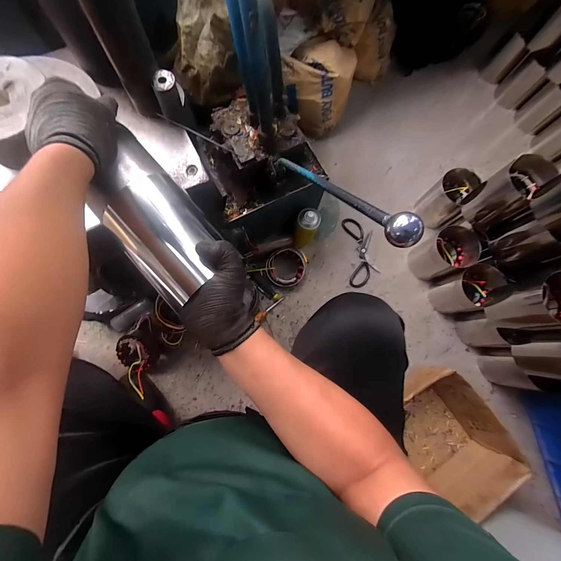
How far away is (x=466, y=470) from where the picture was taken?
0.77 m

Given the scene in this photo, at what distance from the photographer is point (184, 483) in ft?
0.94

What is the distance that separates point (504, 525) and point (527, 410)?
37.1 centimetres

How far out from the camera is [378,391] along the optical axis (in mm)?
419

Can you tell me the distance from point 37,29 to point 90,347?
764 millimetres

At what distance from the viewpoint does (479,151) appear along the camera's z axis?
123.1 centimetres

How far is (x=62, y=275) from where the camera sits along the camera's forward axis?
0.718ft

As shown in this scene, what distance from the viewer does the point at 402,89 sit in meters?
1.12

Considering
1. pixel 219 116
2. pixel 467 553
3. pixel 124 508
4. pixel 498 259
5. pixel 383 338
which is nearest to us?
pixel 467 553

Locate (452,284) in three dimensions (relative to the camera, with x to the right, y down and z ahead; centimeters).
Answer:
(47.5, 1.4, 81.7)

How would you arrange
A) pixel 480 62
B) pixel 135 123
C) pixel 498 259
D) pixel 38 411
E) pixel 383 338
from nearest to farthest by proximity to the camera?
1. pixel 38 411
2. pixel 383 338
3. pixel 135 123
4. pixel 498 259
5. pixel 480 62

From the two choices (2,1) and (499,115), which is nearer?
(2,1)

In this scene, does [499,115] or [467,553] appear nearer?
[467,553]

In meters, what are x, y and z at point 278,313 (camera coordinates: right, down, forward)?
(-0.010, 0.103, 0.886)

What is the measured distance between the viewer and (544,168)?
687 mm

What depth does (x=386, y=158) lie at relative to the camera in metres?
1.02

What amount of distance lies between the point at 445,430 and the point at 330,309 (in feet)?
2.21

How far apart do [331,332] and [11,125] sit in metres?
0.55

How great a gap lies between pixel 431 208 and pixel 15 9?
1.11 metres

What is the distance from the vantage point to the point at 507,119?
1.13 m

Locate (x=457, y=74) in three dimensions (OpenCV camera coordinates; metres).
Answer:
(0.671, -0.781, 1.130)

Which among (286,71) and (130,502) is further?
(286,71)

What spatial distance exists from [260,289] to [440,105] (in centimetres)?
98.7
